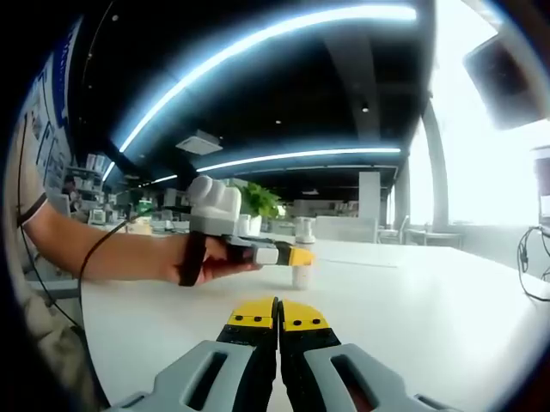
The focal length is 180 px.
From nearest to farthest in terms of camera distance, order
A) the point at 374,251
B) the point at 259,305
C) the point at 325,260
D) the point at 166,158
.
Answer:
the point at 259,305
the point at 325,260
the point at 374,251
the point at 166,158

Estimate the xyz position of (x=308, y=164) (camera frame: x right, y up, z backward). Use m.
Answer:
(0.670, 1.246, -4.628)

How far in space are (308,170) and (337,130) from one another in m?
1.894

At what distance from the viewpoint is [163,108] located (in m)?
2.391

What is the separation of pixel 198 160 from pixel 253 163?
61.08 inches

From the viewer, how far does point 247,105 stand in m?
2.577

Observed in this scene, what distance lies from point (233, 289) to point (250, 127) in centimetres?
345.8

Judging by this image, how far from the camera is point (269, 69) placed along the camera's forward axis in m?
1.849

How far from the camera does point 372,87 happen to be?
1.884m

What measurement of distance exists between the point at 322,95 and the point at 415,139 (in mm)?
2117

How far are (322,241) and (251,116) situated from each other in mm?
2727

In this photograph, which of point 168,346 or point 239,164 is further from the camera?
point 239,164

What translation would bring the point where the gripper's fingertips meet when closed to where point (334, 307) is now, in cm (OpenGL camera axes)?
(6.0, -7.5, -8.8)

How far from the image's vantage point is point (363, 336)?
5.58 inches

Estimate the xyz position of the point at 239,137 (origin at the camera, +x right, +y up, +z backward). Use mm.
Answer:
(-910, 1573, -3562)

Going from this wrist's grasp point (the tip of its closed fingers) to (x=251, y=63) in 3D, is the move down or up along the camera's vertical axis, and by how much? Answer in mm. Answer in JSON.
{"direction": "up", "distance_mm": 1951}

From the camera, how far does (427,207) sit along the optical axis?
225.8 centimetres

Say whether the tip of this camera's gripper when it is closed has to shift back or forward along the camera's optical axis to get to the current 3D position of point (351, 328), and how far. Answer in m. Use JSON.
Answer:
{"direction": "forward", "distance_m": 0.032}

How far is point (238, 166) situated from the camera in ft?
15.611

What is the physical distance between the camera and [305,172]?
4.894 meters

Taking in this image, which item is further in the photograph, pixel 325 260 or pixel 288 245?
pixel 325 260

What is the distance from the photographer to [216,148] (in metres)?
3.829

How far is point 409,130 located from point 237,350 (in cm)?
395.7

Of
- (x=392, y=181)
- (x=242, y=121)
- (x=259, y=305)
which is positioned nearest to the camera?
(x=259, y=305)

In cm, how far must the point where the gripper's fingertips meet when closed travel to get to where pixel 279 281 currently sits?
21.0

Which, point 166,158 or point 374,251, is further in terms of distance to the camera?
point 166,158

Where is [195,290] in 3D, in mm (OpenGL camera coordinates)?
(-130, -117, -233)
